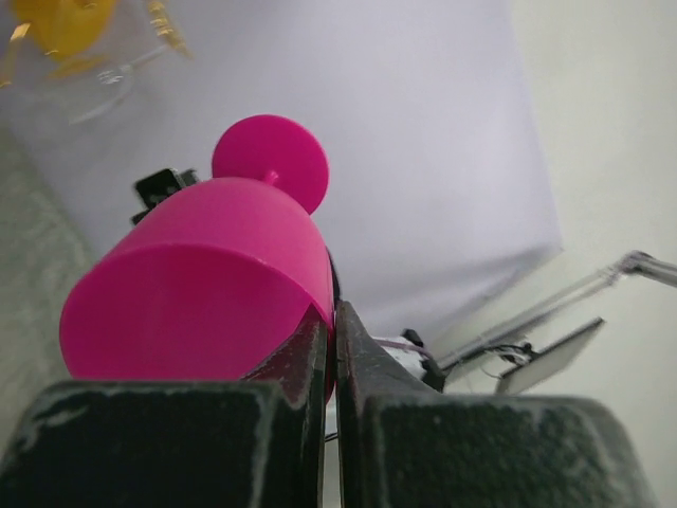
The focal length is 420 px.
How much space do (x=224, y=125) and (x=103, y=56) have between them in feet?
0.660

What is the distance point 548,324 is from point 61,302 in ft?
3.270

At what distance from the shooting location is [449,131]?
2.680ft

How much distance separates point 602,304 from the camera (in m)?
1.019

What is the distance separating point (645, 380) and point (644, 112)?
0.708m

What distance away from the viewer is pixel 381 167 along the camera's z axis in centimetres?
80.4

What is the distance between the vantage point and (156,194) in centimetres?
39.3

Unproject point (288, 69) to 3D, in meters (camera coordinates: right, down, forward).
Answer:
(-0.085, -0.322, 0.708)

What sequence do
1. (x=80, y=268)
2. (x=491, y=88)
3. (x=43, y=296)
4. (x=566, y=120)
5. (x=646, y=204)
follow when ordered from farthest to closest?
(x=646, y=204), (x=566, y=120), (x=491, y=88), (x=80, y=268), (x=43, y=296)

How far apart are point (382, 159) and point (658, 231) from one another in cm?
77.9

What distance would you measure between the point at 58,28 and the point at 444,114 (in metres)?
0.626

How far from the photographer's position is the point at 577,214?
38.34 inches

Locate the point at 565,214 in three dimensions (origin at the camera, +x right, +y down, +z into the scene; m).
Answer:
(0.536, -0.100, 0.966)

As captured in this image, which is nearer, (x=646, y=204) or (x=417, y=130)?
(x=417, y=130)

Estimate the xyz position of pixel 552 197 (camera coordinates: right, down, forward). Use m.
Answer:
(0.491, -0.136, 0.938)

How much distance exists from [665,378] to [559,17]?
990 mm

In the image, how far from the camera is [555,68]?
855 millimetres

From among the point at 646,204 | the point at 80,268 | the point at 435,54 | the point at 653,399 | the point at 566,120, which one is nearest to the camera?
the point at 80,268

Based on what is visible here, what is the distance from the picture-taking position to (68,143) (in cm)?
67.9

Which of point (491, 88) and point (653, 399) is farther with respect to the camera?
point (653, 399)

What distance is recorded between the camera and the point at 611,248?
1029 millimetres

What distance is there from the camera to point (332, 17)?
2.301 ft
